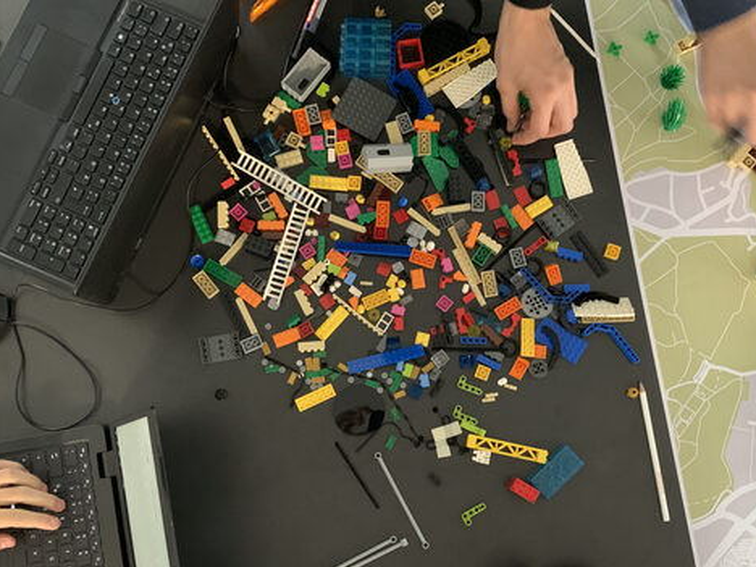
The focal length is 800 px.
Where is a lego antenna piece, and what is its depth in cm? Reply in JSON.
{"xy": [401, 501], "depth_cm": 72.6}
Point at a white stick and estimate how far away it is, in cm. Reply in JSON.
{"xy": [653, 453], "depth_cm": 75.2}
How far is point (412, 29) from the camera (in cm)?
79.0
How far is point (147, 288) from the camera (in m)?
0.737
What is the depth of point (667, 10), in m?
0.826
